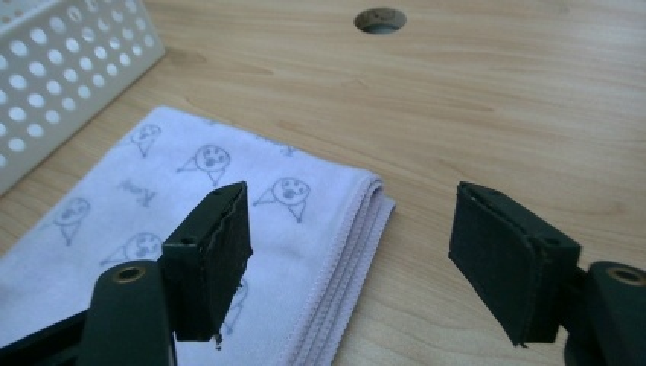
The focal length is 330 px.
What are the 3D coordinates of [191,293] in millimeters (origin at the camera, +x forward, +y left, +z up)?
(69, 27, -23)

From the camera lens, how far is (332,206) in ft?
0.54

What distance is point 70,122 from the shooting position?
0.828 ft

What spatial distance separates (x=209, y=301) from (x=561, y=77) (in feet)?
0.93

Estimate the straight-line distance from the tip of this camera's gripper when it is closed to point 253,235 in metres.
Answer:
0.07

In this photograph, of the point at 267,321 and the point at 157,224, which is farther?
the point at 157,224

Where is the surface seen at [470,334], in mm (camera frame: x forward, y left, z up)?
(148, -67, -68)

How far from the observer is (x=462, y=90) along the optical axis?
24.3 centimetres

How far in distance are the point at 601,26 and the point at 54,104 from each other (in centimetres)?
43.3

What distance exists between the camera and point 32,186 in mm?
231

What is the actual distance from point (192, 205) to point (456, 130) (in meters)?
0.17

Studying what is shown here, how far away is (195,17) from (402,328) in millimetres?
362

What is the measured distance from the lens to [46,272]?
0.529ft

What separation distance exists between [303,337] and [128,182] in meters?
0.13

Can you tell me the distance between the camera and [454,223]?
97mm

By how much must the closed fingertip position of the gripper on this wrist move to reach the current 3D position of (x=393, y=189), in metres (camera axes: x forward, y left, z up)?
(0.085, -0.034, 0.005)

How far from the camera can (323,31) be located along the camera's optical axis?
12.23 inches

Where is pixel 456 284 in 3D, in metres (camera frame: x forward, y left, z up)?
(0.161, -0.066, -0.049)

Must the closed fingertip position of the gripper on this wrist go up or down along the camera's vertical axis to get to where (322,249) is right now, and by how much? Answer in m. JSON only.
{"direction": "down", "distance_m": 0.022}

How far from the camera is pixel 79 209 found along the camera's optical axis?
0.583 ft

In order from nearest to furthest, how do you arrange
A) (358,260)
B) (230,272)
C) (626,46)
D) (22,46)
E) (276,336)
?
(230,272)
(276,336)
(358,260)
(22,46)
(626,46)

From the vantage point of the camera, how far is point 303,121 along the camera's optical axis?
0.24 m

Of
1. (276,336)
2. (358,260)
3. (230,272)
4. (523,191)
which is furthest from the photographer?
(523,191)

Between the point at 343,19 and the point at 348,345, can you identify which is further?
the point at 343,19

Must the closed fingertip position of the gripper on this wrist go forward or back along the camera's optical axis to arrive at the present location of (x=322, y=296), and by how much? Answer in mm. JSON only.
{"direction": "forward", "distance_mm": 29}

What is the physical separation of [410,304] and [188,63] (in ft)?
0.91
